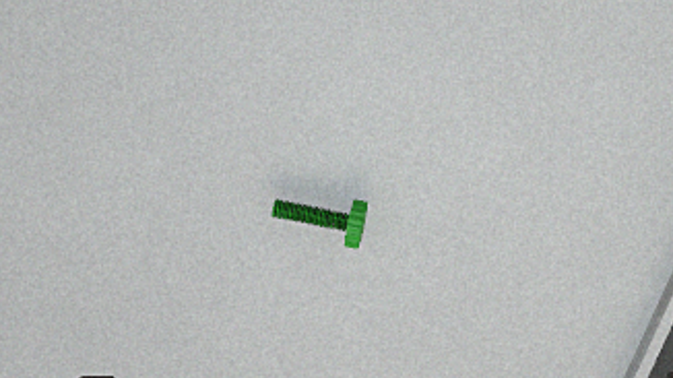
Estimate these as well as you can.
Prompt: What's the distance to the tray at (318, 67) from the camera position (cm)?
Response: 26

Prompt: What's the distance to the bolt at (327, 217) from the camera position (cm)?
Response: 26

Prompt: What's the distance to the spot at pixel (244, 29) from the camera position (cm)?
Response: 26

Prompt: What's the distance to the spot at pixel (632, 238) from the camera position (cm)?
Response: 26

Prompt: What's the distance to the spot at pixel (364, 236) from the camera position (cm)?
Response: 27

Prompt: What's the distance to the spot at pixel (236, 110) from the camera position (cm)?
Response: 26

